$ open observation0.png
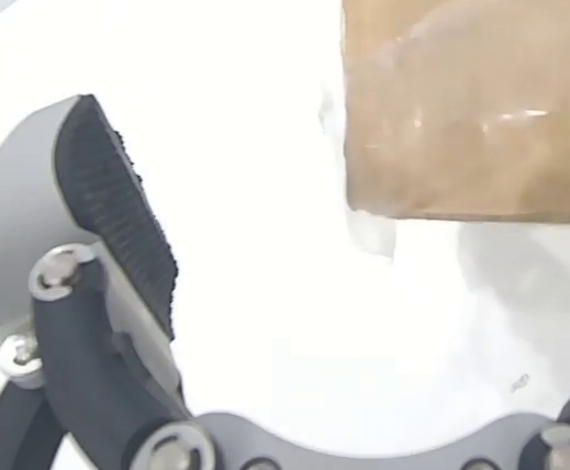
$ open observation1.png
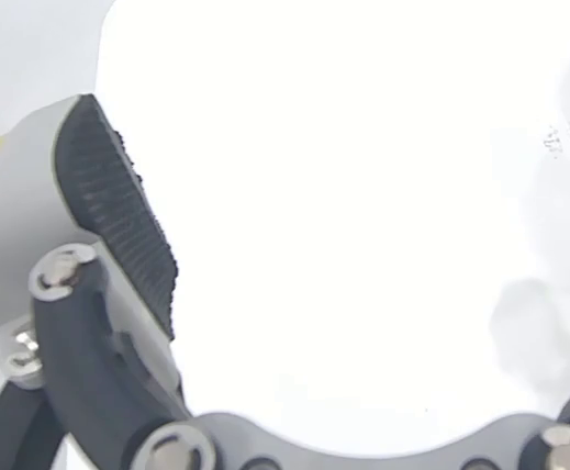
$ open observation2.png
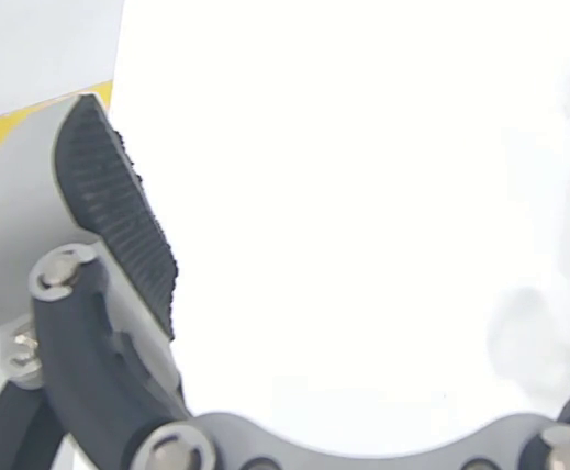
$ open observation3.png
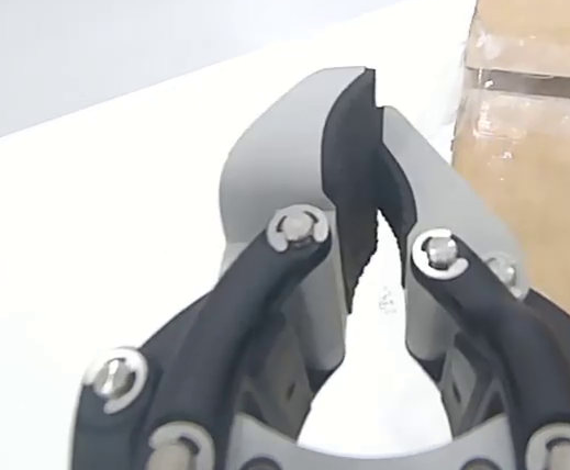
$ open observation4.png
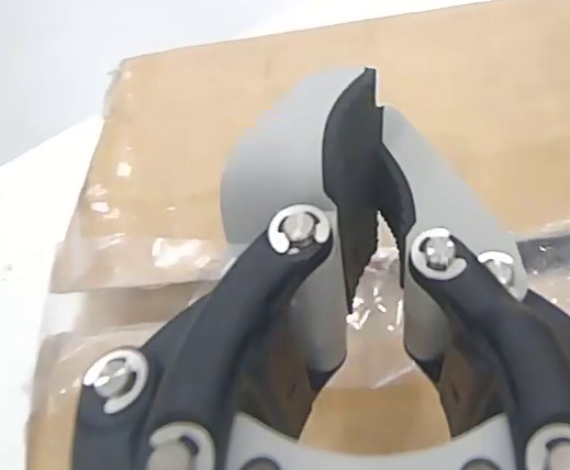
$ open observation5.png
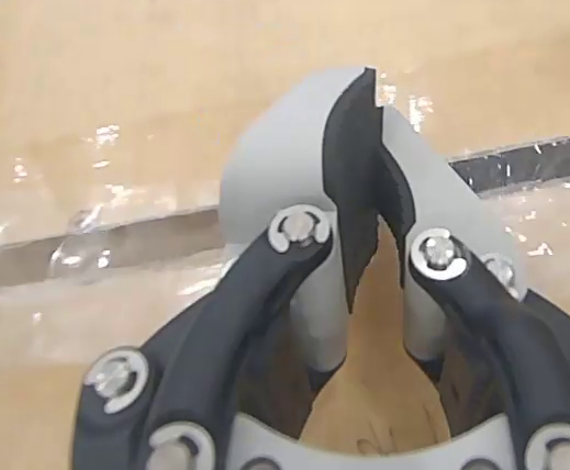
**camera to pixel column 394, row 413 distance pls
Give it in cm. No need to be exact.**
14cm

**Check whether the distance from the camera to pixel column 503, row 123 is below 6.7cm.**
No

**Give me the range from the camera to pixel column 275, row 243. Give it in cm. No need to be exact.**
9cm

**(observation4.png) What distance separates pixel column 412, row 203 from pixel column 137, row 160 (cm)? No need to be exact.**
15cm

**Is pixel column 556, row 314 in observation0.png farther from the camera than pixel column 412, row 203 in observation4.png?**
Yes

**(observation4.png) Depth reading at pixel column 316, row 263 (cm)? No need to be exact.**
9cm

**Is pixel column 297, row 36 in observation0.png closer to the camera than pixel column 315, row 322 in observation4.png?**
No

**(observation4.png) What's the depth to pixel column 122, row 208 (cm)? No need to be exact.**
21cm

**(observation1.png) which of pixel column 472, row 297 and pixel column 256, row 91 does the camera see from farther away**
Pixel column 256, row 91

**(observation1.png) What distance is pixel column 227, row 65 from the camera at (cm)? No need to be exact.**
47cm

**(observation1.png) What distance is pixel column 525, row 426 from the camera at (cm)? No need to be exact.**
7cm

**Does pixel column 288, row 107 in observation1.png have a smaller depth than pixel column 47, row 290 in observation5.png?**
No

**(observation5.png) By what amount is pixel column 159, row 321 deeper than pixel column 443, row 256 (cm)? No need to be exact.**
7cm

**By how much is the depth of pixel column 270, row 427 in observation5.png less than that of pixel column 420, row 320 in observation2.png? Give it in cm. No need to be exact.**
26cm

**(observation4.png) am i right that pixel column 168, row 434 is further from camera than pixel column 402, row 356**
No

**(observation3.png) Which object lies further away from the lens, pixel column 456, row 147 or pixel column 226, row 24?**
Pixel column 226, row 24

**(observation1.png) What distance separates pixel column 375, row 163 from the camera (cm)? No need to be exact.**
38cm

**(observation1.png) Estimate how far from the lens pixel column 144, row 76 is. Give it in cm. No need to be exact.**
51cm

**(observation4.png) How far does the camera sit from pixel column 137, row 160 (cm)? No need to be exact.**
22cm

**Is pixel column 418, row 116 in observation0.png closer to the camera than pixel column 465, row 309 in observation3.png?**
No

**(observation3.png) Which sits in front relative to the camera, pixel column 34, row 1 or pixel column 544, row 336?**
Pixel column 544, row 336

